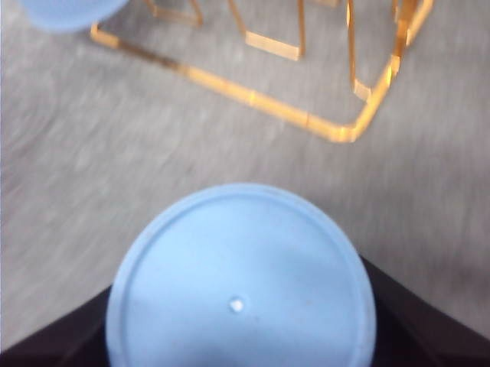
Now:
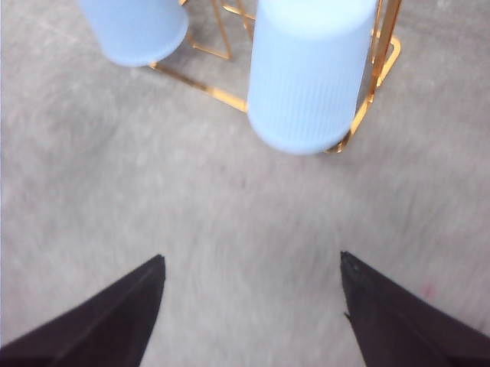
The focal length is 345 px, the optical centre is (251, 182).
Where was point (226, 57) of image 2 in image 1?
[196, 23]
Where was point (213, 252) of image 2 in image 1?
hidden
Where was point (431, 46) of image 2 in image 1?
out of view
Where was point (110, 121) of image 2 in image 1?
[47, 112]
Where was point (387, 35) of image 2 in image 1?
out of view
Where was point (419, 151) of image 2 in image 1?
[472, 134]
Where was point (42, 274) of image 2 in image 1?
out of view
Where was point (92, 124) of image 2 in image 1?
[24, 117]
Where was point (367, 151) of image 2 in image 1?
[394, 137]
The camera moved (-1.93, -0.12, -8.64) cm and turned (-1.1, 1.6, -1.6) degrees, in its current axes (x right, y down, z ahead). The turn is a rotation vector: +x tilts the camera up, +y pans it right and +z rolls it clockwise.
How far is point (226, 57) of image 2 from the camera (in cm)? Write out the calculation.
Match in image 1: (196, 23)
Lens distortion: small
With the camera's turn undone = (196, 23) rotated by (1.1, -1.6, 1.6) degrees = (190, 12)
Disparity in y = 12 - 57 = -45 px
Pixels from centre = 12 - 182 = -170 px
Depth = (focal length * move down - pixels from centre * move ahead) / disparity = (345 * (-0.12) - (-170) * (-8.64)) / (-45) = (-41.4 - 1468.8) / (-45) = -1510.2 / (-45) = 33.6 cm
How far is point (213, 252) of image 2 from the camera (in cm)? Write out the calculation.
Match in image 1: hidden, so can't triangulate
Depth by eye ~ 27.6 cm
